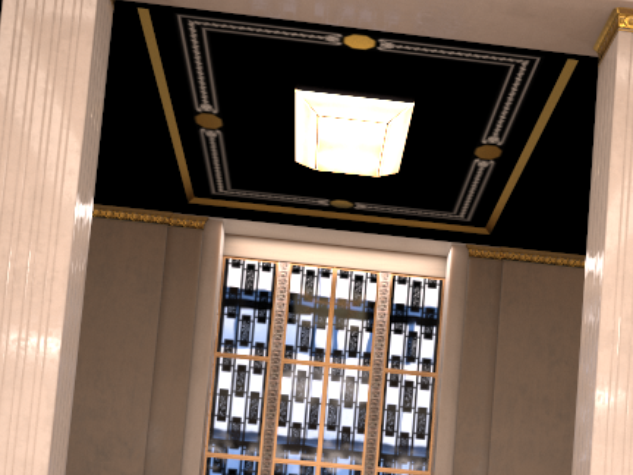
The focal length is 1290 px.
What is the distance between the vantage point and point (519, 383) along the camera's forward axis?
16615mm

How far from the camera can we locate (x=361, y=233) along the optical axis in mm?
17146

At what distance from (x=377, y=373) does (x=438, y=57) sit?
6028mm

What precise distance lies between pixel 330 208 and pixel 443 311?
211 centimetres

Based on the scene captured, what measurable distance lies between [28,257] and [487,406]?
8076 mm

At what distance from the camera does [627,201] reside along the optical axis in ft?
33.7

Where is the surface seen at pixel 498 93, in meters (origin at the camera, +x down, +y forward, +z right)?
(-1.37, 12.87, 1.77)

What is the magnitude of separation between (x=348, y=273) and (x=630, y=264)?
783 centimetres

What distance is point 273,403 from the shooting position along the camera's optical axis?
56.2ft

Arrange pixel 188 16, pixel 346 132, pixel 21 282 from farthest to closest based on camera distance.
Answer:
pixel 346 132 > pixel 188 16 > pixel 21 282

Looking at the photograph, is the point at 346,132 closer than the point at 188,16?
No

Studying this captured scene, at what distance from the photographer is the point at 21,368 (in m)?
9.80

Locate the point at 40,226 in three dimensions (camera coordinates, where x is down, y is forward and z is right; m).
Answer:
(-0.06, 10.11, -2.06)

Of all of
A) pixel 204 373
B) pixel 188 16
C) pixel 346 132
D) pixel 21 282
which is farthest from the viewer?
pixel 204 373

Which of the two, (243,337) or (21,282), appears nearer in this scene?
(21,282)

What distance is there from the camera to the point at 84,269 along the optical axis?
10643mm

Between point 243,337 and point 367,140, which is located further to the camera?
point 243,337

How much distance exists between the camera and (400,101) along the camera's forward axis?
1321cm

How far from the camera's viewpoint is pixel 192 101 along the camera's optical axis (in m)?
13.9

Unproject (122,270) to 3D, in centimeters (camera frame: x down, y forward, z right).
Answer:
(44, 1694, -246)

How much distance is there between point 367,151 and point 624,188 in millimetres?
4351

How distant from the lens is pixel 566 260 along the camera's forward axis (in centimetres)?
1709

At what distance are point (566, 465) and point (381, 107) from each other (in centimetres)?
574
